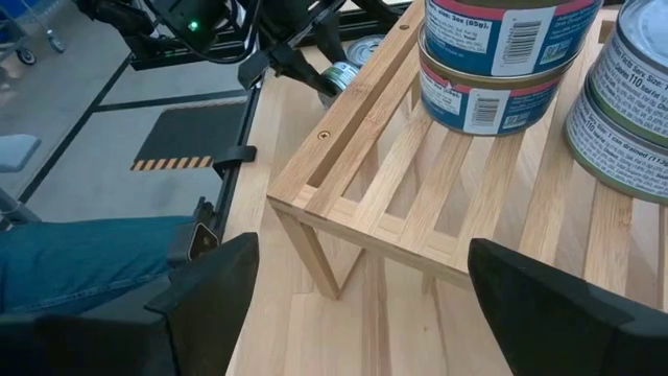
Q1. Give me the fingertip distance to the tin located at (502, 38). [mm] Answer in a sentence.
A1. From the end effector fingertips to the tin located at (502, 38) it is 113 mm.

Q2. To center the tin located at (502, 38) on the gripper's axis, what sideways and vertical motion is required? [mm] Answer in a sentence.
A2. To center the tin located at (502, 38) on the tool axis, the gripper moves 63 mm to the right and 66 mm up.

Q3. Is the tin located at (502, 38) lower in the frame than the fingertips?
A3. No.

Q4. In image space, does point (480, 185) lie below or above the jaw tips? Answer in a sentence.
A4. Point (480, 185) appears above the jaw tips in the picture.

